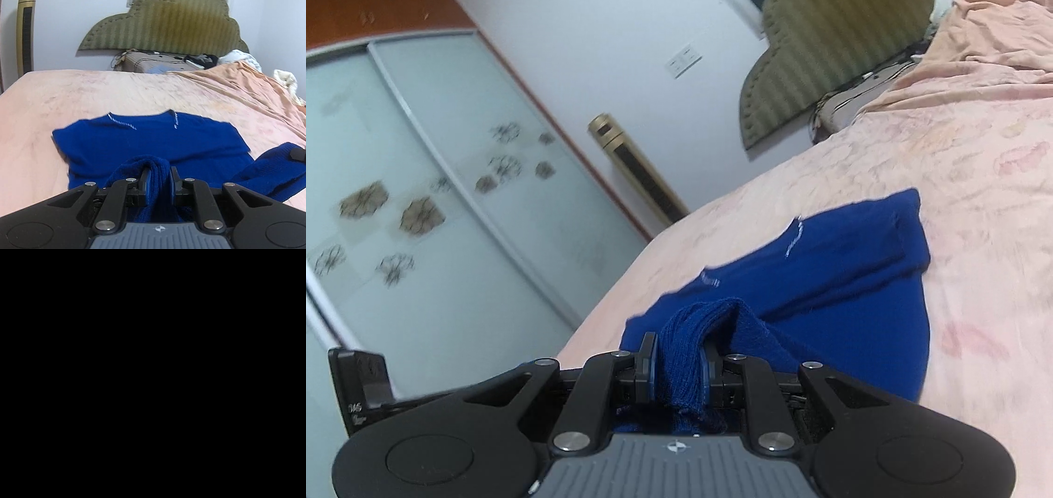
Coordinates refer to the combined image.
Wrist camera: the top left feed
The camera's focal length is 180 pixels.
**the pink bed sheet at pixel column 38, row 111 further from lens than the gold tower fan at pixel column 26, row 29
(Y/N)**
N

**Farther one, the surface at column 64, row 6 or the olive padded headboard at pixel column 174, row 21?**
the olive padded headboard at pixel column 174, row 21

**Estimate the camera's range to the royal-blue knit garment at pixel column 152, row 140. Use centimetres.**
44.2 centimetres

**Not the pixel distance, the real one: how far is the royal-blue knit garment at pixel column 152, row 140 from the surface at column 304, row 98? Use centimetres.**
209.8 centimetres

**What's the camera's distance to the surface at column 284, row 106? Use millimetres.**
785 millimetres

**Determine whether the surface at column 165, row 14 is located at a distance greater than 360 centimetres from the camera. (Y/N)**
N

